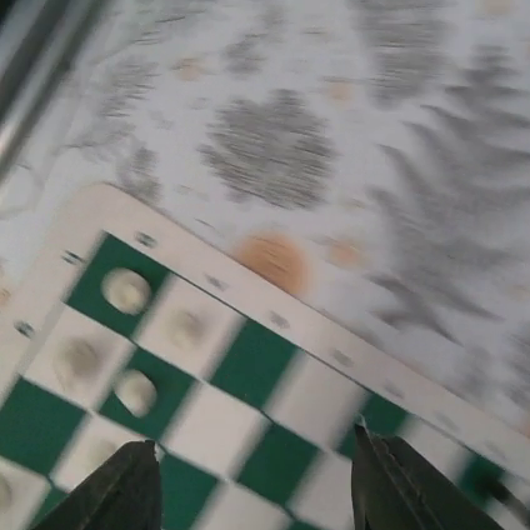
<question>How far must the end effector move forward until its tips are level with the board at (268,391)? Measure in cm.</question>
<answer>14.3cm.</answer>
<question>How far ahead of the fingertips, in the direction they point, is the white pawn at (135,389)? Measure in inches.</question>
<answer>5.0in.</answer>
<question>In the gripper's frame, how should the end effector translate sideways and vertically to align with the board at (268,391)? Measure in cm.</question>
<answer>0.1cm left, 9.2cm down.</answer>
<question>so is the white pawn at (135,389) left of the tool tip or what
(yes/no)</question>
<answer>Yes.</answer>
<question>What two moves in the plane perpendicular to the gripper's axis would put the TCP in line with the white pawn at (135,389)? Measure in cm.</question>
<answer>6.1cm left, 8.0cm down.</answer>
